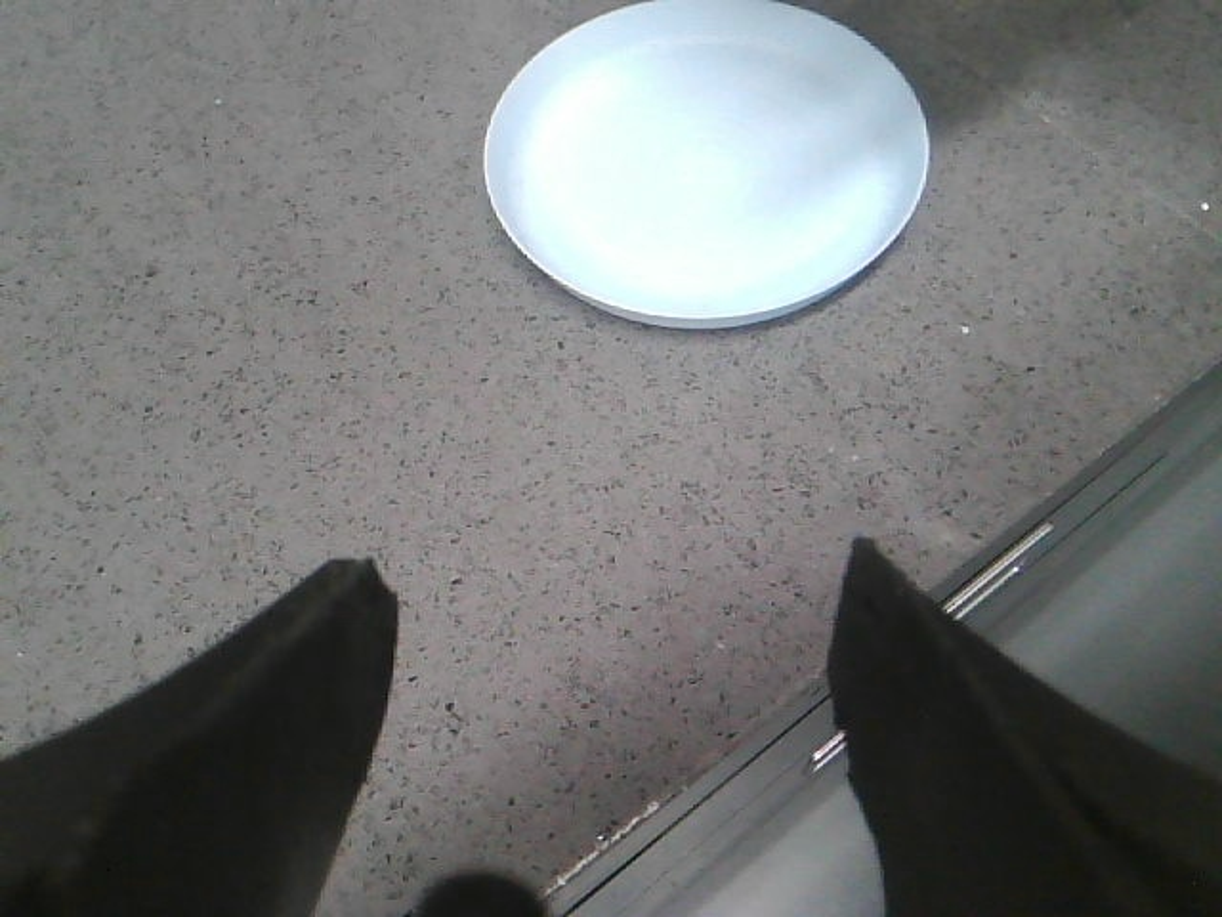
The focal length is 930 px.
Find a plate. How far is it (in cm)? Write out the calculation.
Location: (701, 163)
Edge pixels: (485, 164), (927, 164)
Size in the image = 927 - 485 = 442 px
Actual size ≈ 18.2 cm
Depth = focal length × actual size / size in the image = 930 × 18.2 / 442 = 38.3 cm
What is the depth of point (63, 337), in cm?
39.0
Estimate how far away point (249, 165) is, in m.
0.43
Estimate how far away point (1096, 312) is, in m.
0.36
